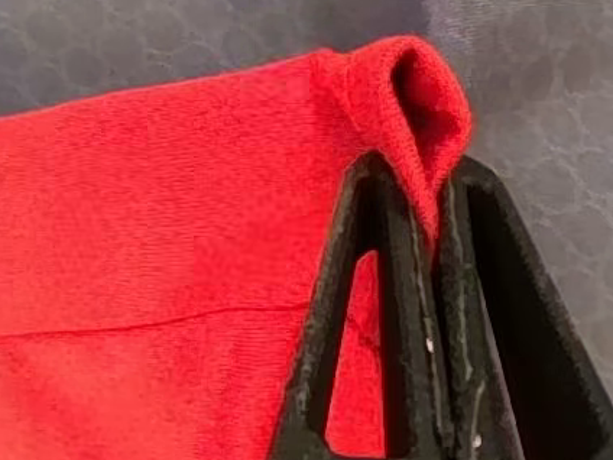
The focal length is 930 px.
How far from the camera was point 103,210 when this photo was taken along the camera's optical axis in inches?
5.46

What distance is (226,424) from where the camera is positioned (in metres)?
0.142

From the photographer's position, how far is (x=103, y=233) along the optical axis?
0.140 metres

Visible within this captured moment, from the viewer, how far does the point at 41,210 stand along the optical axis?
0.139 meters

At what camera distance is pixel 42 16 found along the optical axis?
156 mm

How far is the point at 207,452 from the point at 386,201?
0.051 metres

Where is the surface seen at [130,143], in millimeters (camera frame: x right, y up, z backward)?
(-25, 13, -136)

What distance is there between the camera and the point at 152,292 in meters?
0.142

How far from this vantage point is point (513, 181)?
149mm

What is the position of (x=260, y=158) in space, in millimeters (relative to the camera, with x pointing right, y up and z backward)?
(-6, 10, -133)

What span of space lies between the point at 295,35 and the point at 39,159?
1.77 inches

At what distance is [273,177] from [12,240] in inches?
1.60

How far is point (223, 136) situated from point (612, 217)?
0.064 metres

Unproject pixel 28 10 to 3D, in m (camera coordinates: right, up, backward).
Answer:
(-0.046, 0.037, -0.156)

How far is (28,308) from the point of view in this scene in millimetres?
142

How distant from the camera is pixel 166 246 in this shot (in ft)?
0.459

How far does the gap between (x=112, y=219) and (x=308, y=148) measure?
3.2 cm

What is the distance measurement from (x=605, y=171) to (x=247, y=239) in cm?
5.8
